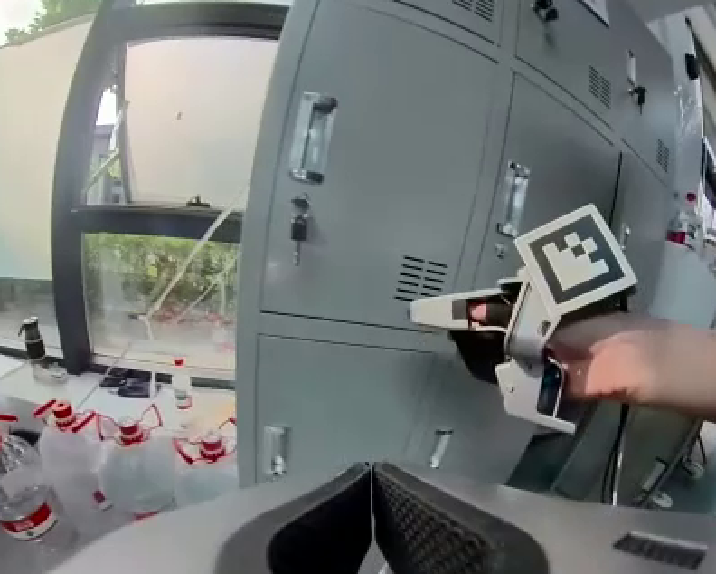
Relative to the camera, the spot at pixel <523, 477> sits at a depth of 63.5 centimeters.
The spot at pixel <255, 390> is at a depth of 35.3 centimeters.
The camera depth at the spot at pixel <203, 382> is 100.4 centimeters.
In camera coordinates, the spot at pixel <449, 247> has a depth of 37.0 centimeters.
The camera depth at the spot at pixel <136, 261> is 99.0 centimeters.
Straight-line distance, the spot at pixel <203, 382> to the spot at pixel <255, 390>: 85.7 centimeters.
